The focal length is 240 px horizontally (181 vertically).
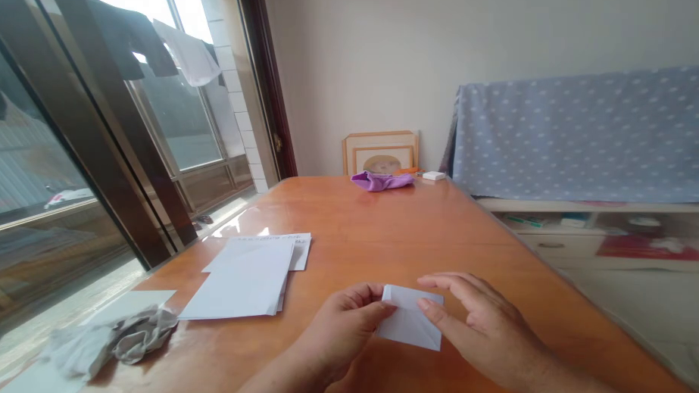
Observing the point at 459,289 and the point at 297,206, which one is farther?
the point at 297,206

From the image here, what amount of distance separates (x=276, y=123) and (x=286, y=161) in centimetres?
28.6

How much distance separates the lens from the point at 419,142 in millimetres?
1587

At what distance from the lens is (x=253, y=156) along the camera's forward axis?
150.0cm

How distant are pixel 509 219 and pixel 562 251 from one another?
0.311 meters

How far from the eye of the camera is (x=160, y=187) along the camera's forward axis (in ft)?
2.063

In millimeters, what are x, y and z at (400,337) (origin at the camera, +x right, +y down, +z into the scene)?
(59, 220, 290)

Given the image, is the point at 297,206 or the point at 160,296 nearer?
the point at 160,296

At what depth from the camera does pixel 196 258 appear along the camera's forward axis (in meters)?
0.567

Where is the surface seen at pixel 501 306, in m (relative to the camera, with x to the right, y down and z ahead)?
(0.148, 0.143, 0.249)

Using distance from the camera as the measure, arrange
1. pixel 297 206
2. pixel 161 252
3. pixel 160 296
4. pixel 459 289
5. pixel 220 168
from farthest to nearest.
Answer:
1. pixel 220 168
2. pixel 297 206
3. pixel 161 252
4. pixel 160 296
5. pixel 459 289

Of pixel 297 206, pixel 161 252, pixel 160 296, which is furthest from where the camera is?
pixel 297 206

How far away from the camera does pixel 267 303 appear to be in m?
0.379

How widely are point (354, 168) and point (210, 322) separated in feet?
4.630

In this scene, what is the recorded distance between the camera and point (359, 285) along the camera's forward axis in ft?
1.026

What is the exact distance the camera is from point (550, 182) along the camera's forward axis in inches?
55.58

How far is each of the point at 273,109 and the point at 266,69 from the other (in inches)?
9.52

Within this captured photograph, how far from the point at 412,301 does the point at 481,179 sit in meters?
1.326

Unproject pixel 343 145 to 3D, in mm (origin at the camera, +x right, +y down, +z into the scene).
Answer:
(-47, -453, 1615)

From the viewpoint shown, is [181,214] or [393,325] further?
[181,214]

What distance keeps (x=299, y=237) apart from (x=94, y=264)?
2.387 meters

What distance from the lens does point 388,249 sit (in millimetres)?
552

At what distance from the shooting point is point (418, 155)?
5.326 feet
